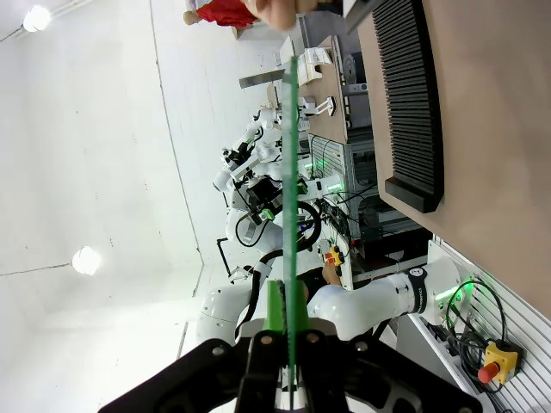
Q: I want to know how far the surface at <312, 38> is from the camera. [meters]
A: The camera is 4.20 meters from the surface at <312, 38>.
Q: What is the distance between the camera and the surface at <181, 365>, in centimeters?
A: Its depth is about 9 centimeters.
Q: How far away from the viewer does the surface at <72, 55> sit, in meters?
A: I'd say 3.73 meters.
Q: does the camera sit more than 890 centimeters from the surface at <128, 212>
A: No
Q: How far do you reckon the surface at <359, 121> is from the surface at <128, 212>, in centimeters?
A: The distance is about 405 centimeters.
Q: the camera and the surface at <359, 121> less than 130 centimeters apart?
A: No
